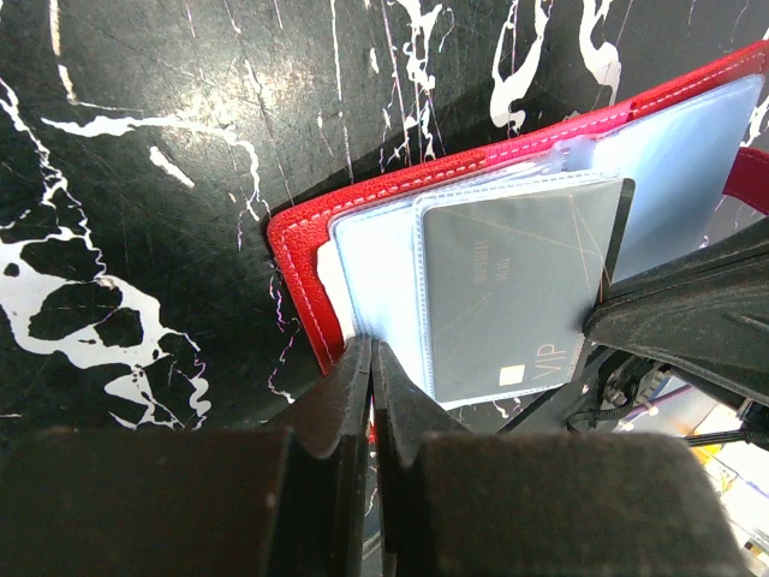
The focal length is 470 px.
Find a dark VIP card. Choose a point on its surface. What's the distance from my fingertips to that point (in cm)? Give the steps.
Where the fingertips would meet: pixel (369, 349), depth: about 14.9 cm
Dark VIP card: pixel (519, 267), depth: about 13.1 cm
Forward = object depth - fingertip depth = 13.1 - 14.9 = -1.8 cm
Right of the fingertips: about 4.2 cm
Down from the fingertips: about -2.5 cm
Straight-line distance = sqrt(forward^2 + right^2 + down^2) = sqrt((-1.8)^2 + 4.2^2 + (-2.5)^2) = 5.2 cm
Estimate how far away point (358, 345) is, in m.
0.132
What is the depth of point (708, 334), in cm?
13.8
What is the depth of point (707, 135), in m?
0.134
